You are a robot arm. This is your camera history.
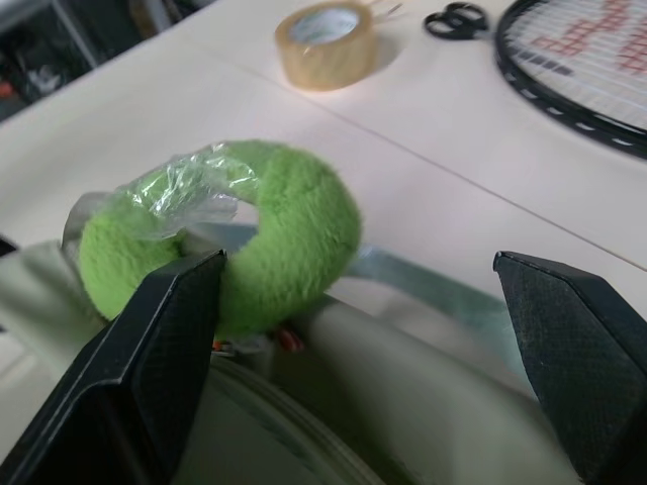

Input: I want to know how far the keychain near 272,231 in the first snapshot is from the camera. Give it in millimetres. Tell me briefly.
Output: The camera is 103 mm from the keychain near 272,231 in the first snapshot.
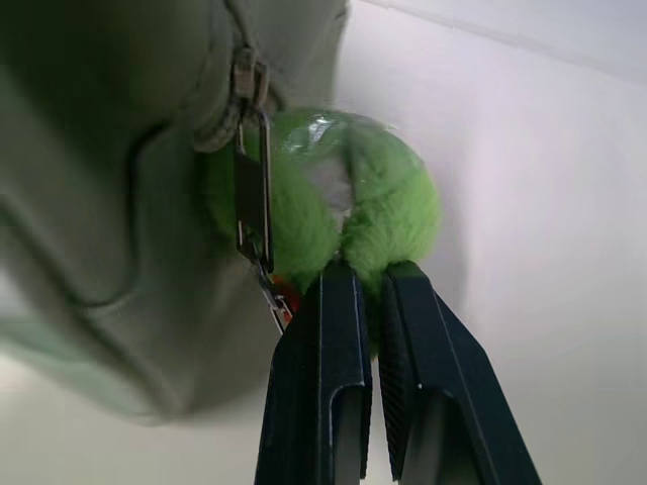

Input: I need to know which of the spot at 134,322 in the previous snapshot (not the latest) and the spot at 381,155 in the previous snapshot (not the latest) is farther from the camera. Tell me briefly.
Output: The farther one is the spot at 381,155 in the previous snapshot (not the latest).
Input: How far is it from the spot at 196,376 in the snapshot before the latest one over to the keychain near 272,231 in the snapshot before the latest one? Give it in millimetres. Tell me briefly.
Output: It comes to 40 mm.
